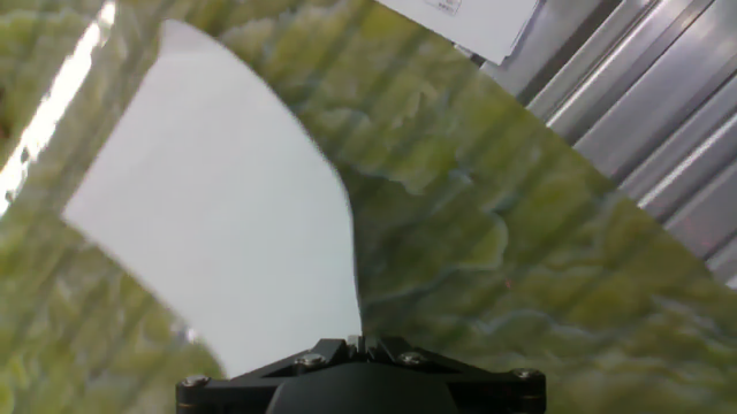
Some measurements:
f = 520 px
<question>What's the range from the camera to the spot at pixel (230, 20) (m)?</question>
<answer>0.386</answer>
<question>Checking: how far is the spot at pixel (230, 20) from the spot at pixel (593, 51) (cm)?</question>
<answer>26.0</answer>
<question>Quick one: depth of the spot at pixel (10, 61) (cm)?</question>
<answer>42.2</answer>
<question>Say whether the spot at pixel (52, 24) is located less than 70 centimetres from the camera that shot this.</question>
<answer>yes</answer>
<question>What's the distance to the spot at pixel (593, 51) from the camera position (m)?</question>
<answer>0.360</answer>
